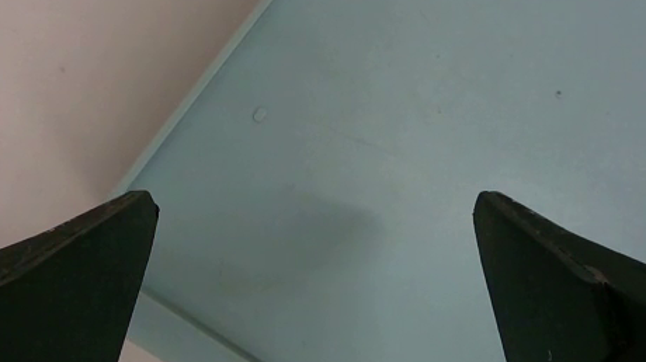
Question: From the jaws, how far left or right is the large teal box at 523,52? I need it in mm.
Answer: 78 mm to the right, roughly.

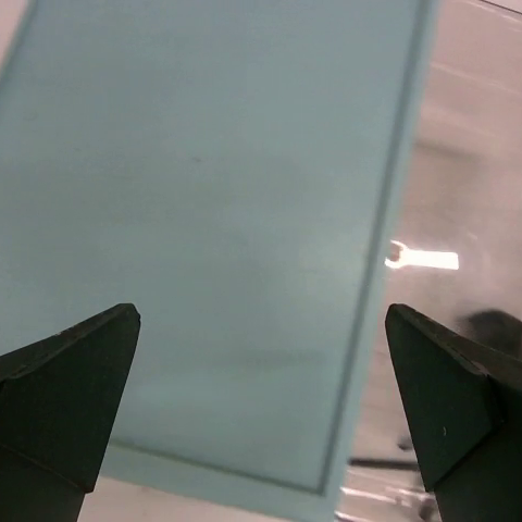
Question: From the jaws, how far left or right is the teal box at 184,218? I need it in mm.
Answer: 47 mm to the left, roughly.

